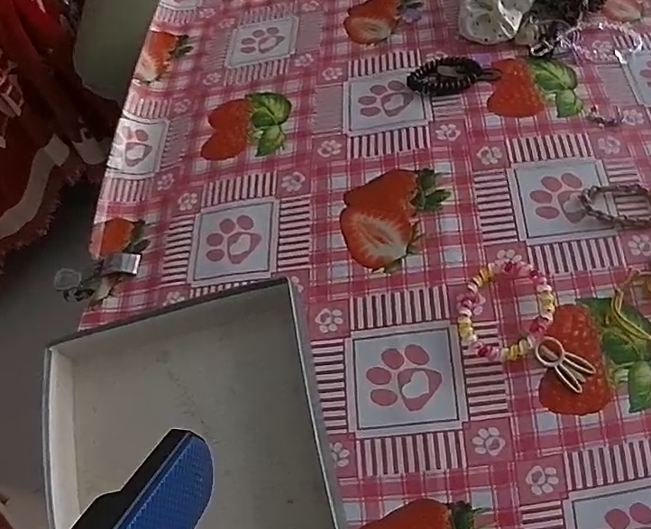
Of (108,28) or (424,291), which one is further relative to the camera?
(108,28)

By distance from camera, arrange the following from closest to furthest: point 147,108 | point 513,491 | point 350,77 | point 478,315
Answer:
1. point 513,491
2. point 478,315
3. point 350,77
4. point 147,108

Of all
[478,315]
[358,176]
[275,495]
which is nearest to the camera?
[275,495]

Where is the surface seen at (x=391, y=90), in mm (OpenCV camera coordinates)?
(55, -154, 473)

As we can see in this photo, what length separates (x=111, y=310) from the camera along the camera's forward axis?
0.446 meters

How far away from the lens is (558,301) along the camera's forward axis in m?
0.348

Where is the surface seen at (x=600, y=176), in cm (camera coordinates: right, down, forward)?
(20.7, -6.9, 38.3)

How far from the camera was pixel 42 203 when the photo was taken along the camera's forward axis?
109.6 centimetres

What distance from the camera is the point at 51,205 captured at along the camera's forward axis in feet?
3.647

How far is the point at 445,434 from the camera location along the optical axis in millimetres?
329

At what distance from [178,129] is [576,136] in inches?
14.41

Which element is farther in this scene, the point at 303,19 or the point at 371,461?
the point at 303,19

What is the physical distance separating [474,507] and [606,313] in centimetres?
15.5

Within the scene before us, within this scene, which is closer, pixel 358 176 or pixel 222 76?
pixel 358 176

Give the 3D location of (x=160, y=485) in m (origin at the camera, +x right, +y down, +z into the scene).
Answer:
(-0.033, 0.042, 0.099)

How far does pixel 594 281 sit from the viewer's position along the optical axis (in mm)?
347

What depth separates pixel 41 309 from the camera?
46.37 inches

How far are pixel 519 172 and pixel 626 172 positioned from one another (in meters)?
0.085

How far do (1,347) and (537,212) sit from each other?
125.1 centimetres

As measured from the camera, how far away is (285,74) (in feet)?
1.709

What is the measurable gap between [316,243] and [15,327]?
1.072 meters

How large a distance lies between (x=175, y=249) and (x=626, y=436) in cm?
36.8

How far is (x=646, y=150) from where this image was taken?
0.383 metres
